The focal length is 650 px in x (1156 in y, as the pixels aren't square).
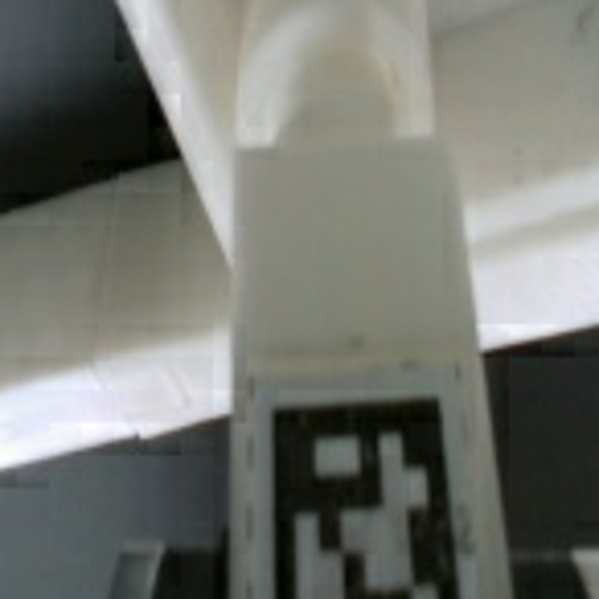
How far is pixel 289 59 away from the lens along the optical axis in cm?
9.8

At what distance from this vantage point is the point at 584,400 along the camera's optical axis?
215 mm

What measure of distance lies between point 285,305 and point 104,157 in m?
0.095

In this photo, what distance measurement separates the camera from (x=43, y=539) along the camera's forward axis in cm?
26.8

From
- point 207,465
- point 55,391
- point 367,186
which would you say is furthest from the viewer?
point 207,465

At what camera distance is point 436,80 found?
0.130 m

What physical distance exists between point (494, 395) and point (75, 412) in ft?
0.432

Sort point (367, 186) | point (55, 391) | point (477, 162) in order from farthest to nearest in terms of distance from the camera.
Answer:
point (55, 391) > point (477, 162) > point (367, 186)

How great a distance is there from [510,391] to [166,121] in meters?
0.125

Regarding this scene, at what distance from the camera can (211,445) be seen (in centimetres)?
23.0

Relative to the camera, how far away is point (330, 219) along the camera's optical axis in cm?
7.7

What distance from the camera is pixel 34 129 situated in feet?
0.495

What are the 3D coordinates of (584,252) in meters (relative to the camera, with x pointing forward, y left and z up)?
(0.125, -0.056, 0.005)

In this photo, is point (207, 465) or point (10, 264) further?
point (207, 465)

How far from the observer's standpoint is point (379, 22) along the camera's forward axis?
9.6 centimetres

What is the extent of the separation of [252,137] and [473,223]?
0.044m

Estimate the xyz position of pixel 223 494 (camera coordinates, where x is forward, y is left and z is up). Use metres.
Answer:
(0.250, 0.029, -0.042)

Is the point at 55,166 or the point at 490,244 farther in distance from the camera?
the point at 55,166

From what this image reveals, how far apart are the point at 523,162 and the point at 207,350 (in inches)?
2.69

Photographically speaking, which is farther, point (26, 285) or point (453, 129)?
point (26, 285)

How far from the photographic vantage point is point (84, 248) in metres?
0.155

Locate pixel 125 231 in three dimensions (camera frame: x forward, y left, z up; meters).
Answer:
(0.153, 0.041, 0.009)

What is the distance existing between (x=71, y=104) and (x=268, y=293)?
9.0 centimetres
